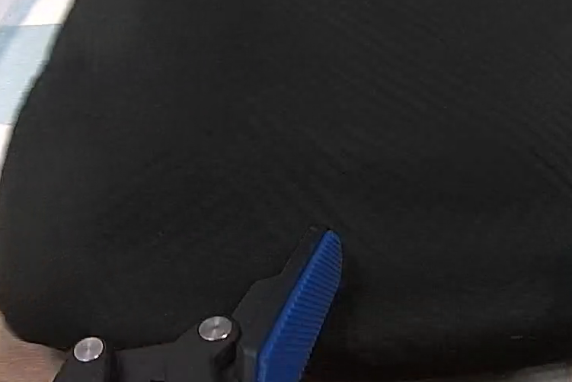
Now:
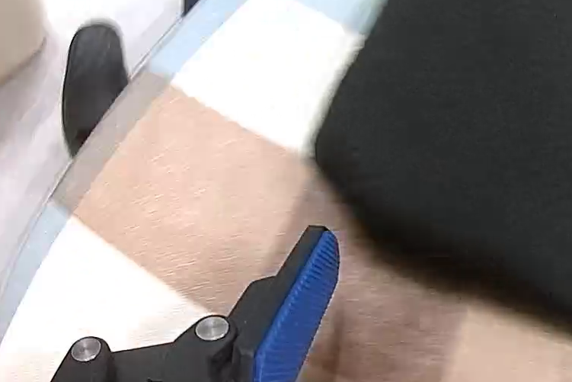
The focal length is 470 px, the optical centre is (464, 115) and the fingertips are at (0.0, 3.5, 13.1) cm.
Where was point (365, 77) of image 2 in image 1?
[16, 178]
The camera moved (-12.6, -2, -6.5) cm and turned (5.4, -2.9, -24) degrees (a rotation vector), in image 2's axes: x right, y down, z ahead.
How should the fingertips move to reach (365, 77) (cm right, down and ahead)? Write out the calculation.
Match in image 1: (16, 178)
Lens distortion: too large to triangulate
Depth by eye ~ 18.3 cm
Right of the camera = (x - centre x) * depth / focal length = (365 - 464) * 18.3 / 470 = -3.9 cm
Down from the camera = (y - centre y) * depth / focal length = (77 - 115) * 18.3 / 470 = -1.5 cm
From the fingertips = (right, down, depth) - fingertips = (-3.9, -1.5, 18.3) - (0.0, 3.5, 13.1) = (-3.9, -5.0, 5.2) cm
Between the fingers? no
